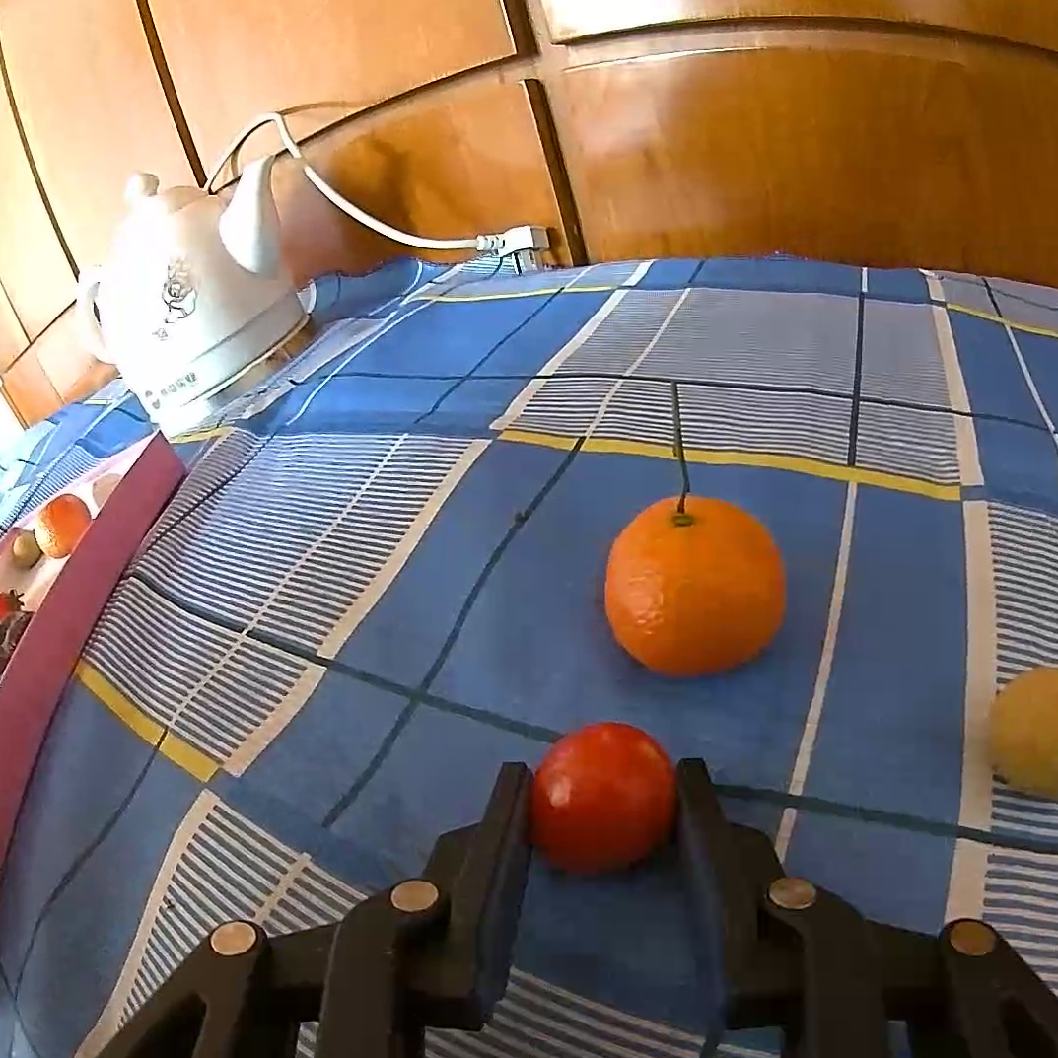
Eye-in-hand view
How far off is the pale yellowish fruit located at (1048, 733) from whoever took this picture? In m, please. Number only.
0.093

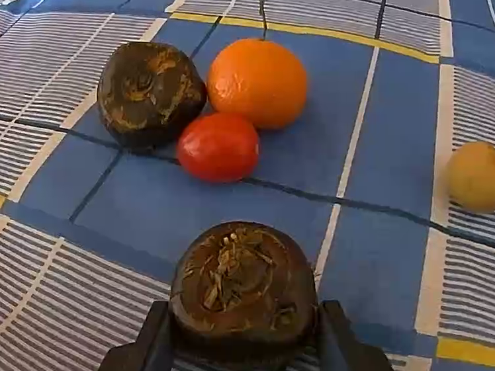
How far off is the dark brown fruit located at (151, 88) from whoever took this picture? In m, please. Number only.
0.162

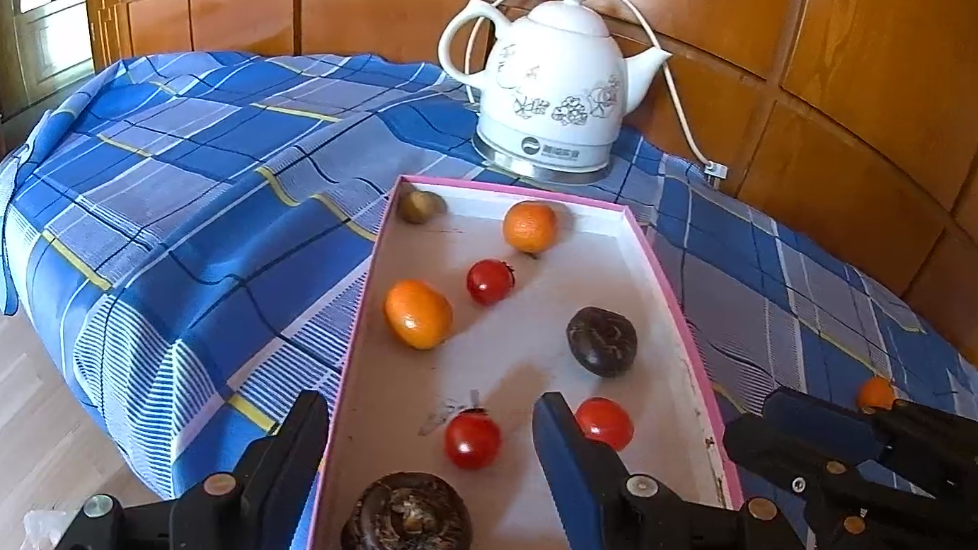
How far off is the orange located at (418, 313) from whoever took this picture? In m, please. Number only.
0.223

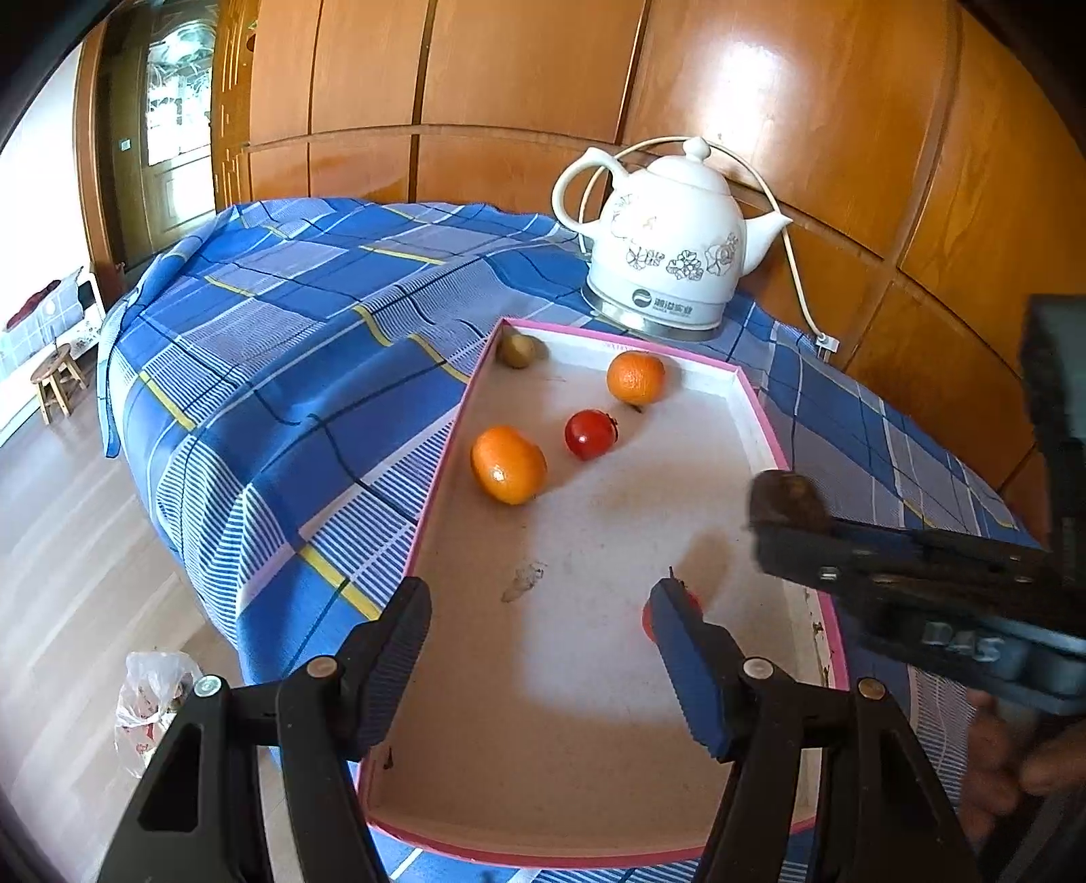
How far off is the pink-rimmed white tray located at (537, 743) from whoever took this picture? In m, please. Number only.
0.133

